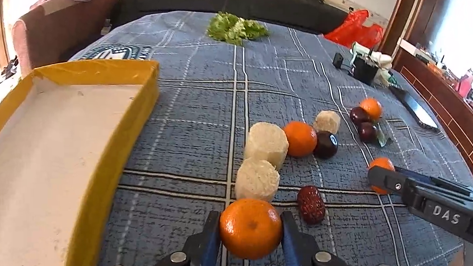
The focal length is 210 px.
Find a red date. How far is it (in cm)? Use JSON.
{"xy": [311, 205], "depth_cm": 14.8}
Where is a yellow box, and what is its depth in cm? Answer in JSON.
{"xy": [82, 151], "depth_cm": 14.8}
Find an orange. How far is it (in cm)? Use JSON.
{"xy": [251, 228], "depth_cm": 9.9}
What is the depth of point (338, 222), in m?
0.16
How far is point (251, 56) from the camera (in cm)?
32.4
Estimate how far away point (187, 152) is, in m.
0.18
